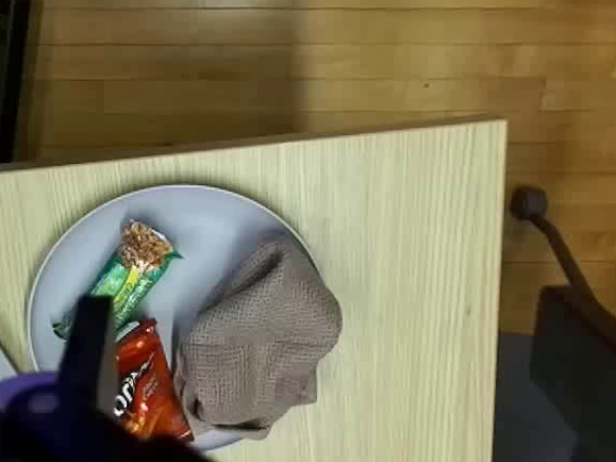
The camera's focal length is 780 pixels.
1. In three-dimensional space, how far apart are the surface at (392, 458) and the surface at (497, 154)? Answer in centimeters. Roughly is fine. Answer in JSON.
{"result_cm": 31}
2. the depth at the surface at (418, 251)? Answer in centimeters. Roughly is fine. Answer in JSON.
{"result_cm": 71}
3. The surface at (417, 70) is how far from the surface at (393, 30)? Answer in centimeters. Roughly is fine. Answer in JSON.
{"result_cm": 9}
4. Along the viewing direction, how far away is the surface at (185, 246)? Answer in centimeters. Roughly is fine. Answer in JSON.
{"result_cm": 66}
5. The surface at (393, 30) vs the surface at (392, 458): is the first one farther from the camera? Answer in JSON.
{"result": true}
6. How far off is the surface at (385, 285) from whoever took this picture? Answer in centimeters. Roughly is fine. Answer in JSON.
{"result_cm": 72}
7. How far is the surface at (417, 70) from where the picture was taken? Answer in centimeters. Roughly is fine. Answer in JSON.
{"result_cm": 141}
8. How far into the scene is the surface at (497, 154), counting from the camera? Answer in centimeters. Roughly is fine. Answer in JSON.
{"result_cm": 70}
